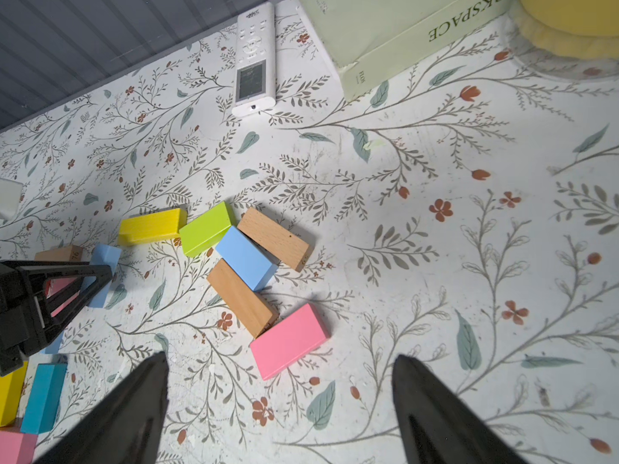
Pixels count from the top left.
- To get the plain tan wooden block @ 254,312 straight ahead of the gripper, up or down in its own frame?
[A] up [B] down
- [B]
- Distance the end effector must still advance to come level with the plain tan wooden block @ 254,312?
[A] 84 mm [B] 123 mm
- [B]
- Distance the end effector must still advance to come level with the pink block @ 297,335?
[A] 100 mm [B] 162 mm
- [A]
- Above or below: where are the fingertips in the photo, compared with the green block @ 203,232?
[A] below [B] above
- [A]
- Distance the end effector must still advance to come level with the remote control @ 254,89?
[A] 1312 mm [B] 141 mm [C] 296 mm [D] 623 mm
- [C]
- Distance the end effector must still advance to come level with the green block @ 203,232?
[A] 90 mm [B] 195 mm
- [B]
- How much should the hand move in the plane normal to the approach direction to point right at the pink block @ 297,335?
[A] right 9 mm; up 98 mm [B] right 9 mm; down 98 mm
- [B]
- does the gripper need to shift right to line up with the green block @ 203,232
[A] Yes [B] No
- [B]
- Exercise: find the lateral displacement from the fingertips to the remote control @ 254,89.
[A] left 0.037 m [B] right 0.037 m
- [A]
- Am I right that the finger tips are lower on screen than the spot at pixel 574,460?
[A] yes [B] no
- [B]
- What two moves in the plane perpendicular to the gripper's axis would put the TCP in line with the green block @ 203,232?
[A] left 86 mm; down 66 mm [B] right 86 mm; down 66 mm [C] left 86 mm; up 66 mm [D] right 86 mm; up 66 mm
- [A]
